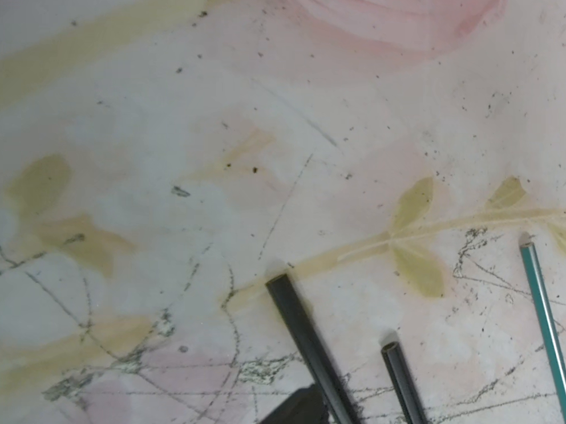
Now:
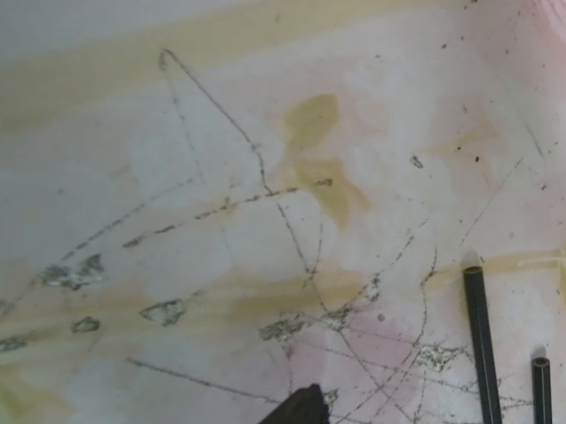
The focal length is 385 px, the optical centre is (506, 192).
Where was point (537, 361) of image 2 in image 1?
[386, 347]
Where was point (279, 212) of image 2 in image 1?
[31, 279]
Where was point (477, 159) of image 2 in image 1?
[255, 170]
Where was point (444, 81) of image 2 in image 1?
[190, 105]
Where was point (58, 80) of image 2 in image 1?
out of view
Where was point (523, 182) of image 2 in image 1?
[320, 177]
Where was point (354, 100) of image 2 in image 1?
[86, 151]
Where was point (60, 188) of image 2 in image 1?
out of view
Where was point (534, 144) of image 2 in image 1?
[323, 137]
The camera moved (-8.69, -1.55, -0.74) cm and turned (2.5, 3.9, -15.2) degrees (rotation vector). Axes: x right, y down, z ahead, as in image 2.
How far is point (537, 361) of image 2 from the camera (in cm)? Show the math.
In image 1: (386, 347)
Lens distortion: small, but non-square pixels can throw off triangulation
Estimated depth ≈ 15.9 cm
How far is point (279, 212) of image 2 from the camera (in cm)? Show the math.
In image 1: (31, 279)
Lens distortion: small
Without the rotation = (31, 279) rotated by (-2.5, -3.9, 15.2) degrees = (-53, 161)
Disparity in x = -53 − 279 = -332 px
Pixels from centre = -53 − 506 = -559 px
Depth = (focal length × move right − pixels from centre × move ahead) ÷ disparity = (385 × (-8.69) − (-559) × (-0.74)) ÷ (-332) = (-3345.65 − 413.66) ÷ (-332) = -3759.31 ÷ (-332) = 11.3 cm
